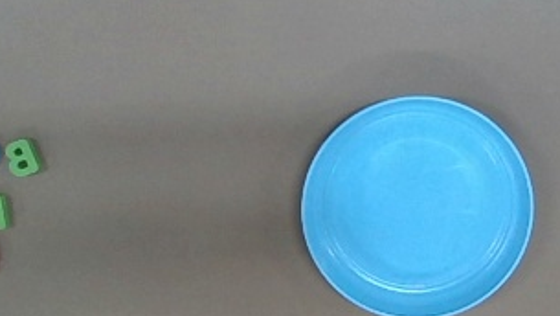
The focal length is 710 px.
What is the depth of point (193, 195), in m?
0.628
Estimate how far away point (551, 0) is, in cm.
60.1
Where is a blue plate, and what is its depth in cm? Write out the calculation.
Position in the image: (415, 204)
Opposite edges: (302, 207), (533, 207)
Size in the image = 533 - 302 = 231 px
Actual size ≈ 19.8 cm
Depth = focal length · actual size / size in the image = 710 · 19.8 / 231 = 60.9 cm
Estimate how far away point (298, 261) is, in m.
0.637
